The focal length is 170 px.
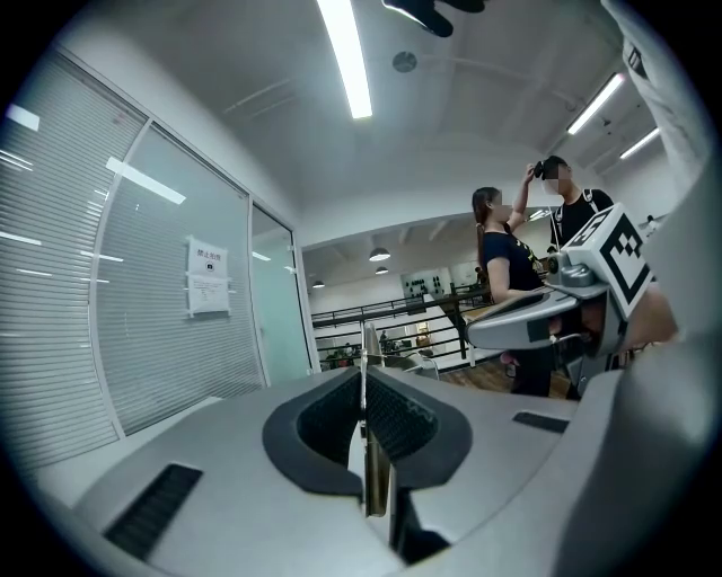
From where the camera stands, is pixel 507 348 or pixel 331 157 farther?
pixel 331 157

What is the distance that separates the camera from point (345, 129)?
74.06 inches

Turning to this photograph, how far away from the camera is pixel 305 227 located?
8.400 ft

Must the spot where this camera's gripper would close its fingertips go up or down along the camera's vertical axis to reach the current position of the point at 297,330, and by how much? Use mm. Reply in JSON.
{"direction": "down", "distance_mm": 533}

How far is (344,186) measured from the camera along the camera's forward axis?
255.3 cm

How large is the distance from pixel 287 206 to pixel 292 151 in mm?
866

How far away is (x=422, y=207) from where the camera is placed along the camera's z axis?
7.777ft

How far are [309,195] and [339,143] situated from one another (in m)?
0.956

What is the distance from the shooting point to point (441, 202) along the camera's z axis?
233.9 centimetres

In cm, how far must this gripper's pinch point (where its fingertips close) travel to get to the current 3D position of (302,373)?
231.3

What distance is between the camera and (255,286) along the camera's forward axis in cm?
144.1

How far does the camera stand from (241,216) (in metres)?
1.291

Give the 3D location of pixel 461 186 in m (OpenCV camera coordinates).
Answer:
(1.662, -1.624, 2.309)

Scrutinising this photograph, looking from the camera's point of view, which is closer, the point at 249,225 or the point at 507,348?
the point at 507,348

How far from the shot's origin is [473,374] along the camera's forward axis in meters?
1.786

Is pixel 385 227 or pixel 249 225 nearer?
pixel 249 225

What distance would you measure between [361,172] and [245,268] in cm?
235.3

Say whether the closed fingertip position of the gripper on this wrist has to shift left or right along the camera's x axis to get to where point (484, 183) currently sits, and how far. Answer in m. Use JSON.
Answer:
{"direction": "right", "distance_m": 2.101}

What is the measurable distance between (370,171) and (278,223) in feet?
5.627

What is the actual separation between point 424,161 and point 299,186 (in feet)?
7.180

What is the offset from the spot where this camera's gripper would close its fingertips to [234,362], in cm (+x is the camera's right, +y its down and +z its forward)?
(-89.1, 48.7, 86.4)

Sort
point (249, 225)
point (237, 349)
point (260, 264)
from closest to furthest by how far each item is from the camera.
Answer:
point (237, 349) → point (249, 225) → point (260, 264)

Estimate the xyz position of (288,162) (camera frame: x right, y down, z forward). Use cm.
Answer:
(-113.1, -193.8, 222.2)

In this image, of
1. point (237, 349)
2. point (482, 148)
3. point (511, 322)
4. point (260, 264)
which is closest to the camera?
point (511, 322)

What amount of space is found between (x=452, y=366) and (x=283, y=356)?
218.3 centimetres

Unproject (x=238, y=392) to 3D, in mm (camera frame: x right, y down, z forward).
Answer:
(-843, 747, 917)

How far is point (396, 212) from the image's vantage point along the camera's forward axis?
241.4cm
